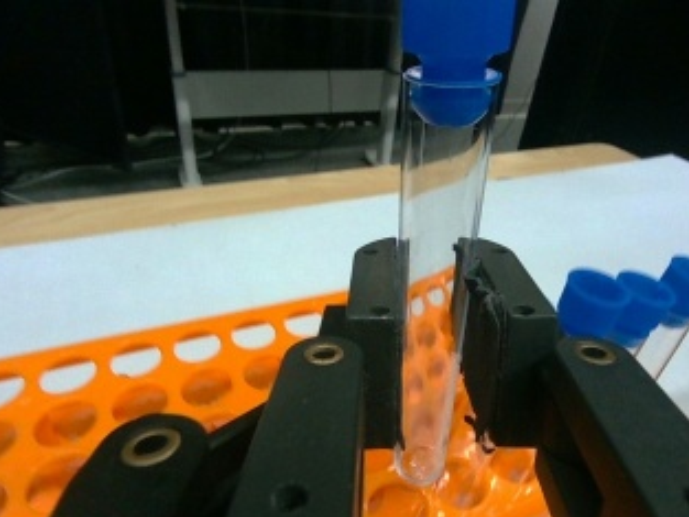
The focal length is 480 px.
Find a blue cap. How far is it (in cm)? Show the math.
Location: (593, 298)
Edge pixels: (564, 293), (615, 318)
Size in pixels = sqrt((615 - 564)**2 + (318 - 293)**2) = 57 px
Actual size ~ 1.3 cm
Distance = focal length * actual size / size in pixels = 480 * 1.3 / 57 = 10.9 cm
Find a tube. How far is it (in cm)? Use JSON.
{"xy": [447, 106], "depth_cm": 6.2}
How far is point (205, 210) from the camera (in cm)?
40.8
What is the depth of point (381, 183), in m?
0.496
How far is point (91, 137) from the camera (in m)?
1.497
